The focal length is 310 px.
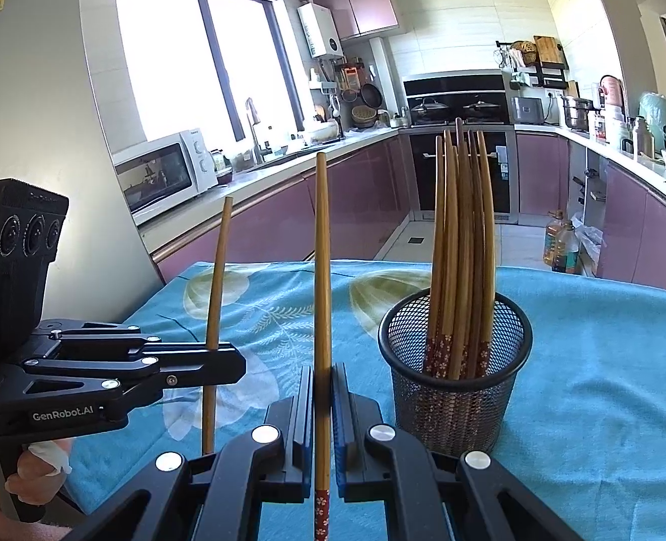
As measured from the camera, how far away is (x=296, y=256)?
1.187 meters

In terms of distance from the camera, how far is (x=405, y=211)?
2485 millimetres

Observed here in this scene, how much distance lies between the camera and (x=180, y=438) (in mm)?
231

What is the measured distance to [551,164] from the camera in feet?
5.733

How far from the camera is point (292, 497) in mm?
62

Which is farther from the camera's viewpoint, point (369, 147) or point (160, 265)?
point (369, 147)

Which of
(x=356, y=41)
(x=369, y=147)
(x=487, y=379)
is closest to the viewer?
(x=487, y=379)

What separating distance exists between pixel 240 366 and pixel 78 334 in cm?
10.0

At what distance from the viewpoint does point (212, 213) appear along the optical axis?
32.84 inches

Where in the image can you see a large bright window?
(197, 61)

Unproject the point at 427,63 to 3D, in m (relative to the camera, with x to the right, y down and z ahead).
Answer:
(0.865, -1.887, 2.247)

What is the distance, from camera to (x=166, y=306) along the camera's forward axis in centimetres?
47.7

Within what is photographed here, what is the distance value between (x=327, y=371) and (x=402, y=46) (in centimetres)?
308.2

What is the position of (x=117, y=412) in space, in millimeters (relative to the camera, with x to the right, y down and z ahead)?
(-82, 52, 87)

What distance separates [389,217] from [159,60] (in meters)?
1.822

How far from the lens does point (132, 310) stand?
527mm

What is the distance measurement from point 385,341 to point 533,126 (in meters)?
2.340
